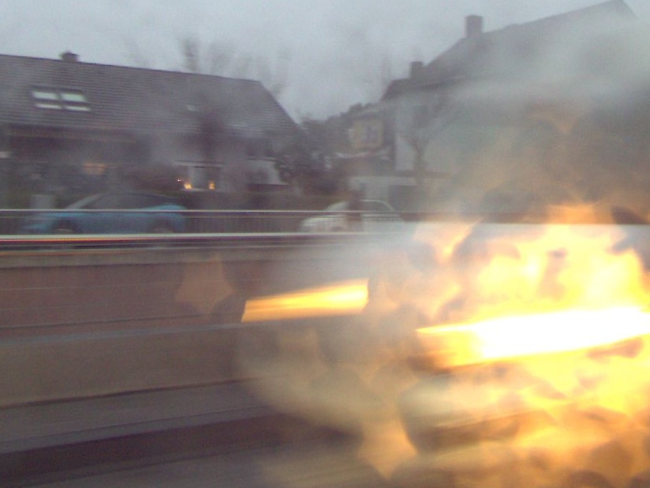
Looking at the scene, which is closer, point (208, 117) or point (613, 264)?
point (613, 264)

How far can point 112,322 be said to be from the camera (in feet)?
45.4

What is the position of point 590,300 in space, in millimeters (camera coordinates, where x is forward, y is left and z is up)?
(3293, -1072, -213)

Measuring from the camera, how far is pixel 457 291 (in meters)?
3.80

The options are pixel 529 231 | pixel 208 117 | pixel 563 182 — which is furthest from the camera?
pixel 208 117

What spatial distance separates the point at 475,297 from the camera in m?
3.70

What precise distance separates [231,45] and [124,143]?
21081 millimetres

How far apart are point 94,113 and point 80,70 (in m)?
4.81

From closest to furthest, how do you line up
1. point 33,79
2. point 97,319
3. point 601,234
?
point 601,234, point 97,319, point 33,79

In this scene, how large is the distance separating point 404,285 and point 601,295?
113cm

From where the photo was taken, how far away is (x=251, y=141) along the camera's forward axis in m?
39.3

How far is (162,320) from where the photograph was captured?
47.2 feet

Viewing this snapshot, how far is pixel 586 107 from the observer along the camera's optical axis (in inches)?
187

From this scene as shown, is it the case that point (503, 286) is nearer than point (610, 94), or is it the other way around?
point (503, 286)

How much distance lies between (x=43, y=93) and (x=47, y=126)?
2130mm

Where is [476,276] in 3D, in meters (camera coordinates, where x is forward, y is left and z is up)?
(3.73, -0.70, -0.14)

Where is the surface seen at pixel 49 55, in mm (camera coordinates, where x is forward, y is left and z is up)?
(37607, 13811, 9064)

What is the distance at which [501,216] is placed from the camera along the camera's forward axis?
422 centimetres

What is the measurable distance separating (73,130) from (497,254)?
105 feet

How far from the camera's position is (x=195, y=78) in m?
15.9

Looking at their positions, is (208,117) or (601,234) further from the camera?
(208,117)

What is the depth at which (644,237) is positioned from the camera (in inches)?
133

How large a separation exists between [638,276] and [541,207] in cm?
84
